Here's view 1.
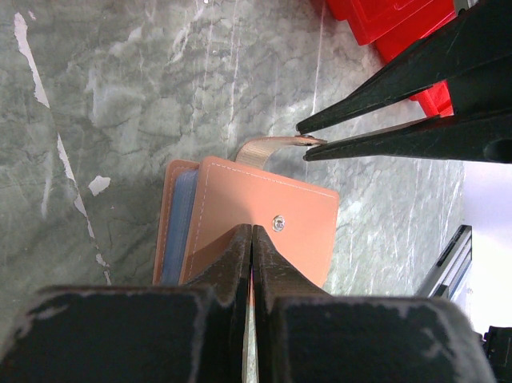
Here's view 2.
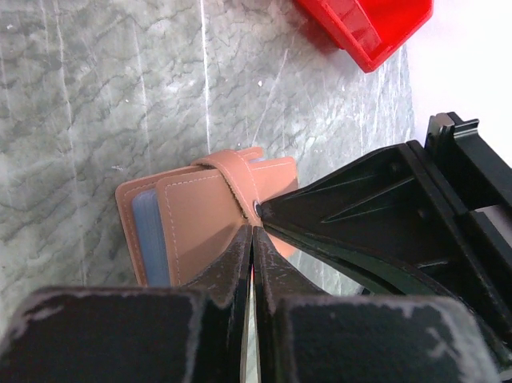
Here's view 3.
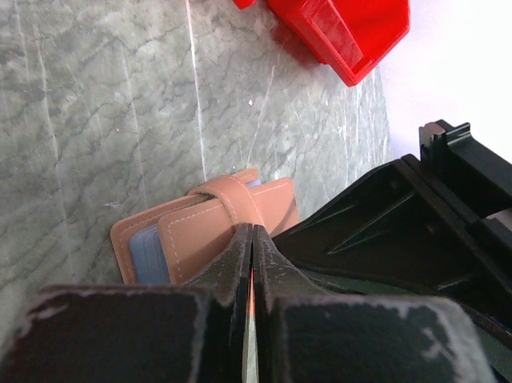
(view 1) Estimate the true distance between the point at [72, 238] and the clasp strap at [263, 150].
about 10.4 cm
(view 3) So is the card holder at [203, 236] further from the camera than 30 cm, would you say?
no
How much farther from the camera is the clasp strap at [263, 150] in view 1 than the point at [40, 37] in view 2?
6.3 cm
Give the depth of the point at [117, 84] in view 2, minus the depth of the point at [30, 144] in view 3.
3.6 cm
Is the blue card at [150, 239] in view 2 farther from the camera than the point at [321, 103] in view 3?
no
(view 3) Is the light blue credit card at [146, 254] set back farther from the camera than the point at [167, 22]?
no
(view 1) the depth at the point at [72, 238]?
about 12.2 cm
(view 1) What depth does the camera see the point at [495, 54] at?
about 9.6 cm
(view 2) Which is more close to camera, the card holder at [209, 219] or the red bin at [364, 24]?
the card holder
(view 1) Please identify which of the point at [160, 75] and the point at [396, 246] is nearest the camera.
the point at [160, 75]
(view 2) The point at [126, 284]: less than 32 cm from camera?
yes
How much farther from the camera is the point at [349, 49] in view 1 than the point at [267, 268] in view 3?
16.1 cm
